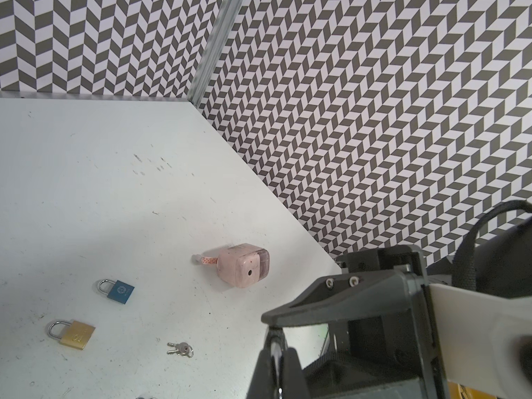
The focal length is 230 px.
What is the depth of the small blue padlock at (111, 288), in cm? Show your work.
True size ≈ 4.6 cm
Edges: (98, 283), (129, 295)
Size in the image = √((129 - 98)² + (295 - 283)²) = 33 px
Distance from the camera = focal length · true size / size in the image = 230 · 4.6 / 33 = 32.1 cm
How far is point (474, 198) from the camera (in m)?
0.583
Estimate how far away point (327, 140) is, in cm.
67.3
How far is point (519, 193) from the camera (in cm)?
54.3
